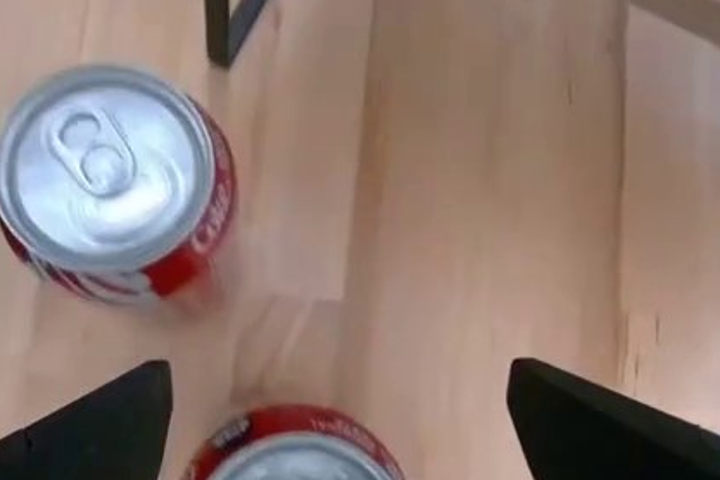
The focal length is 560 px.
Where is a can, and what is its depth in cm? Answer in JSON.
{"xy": [113, 164], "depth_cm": 13.8}
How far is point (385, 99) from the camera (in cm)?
27.9
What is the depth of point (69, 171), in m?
0.14
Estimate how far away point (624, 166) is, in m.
0.29
